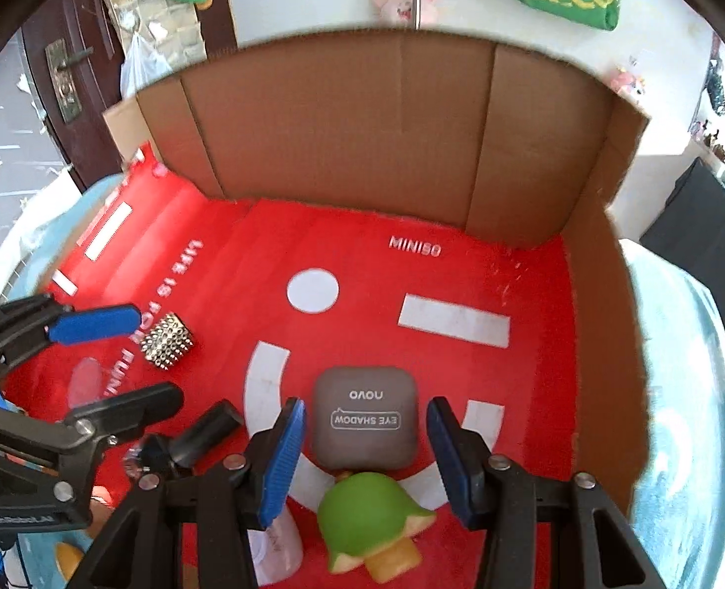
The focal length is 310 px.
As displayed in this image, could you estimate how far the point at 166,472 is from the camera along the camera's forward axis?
10.7cm

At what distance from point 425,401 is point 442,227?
0.417ft

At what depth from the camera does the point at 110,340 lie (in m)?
0.177

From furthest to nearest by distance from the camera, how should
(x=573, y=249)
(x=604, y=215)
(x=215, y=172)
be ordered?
(x=215, y=172) > (x=573, y=249) > (x=604, y=215)

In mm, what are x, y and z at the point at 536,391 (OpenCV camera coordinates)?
(95, 50, 139)

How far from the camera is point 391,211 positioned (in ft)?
0.724

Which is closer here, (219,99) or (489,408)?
(489,408)

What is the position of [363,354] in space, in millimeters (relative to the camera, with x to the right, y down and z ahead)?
(1, 33, 164)

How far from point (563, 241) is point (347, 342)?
0.159 metres

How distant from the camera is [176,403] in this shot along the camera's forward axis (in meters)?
0.120

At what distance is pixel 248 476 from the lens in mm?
68

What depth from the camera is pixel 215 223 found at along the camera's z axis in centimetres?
24.1

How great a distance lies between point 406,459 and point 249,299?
0.445ft

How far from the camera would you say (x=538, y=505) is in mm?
55

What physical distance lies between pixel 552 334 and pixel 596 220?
0.071 meters

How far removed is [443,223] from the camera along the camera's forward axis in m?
0.212

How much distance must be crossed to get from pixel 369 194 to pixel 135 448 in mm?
223

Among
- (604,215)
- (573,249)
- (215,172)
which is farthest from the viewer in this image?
(215,172)

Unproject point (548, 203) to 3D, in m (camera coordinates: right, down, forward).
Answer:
(0.118, -0.062, 0.164)

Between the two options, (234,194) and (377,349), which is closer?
(377,349)

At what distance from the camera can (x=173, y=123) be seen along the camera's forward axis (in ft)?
0.633

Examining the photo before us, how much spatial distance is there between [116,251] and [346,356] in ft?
0.719

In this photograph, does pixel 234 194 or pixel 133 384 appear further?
pixel 234 194
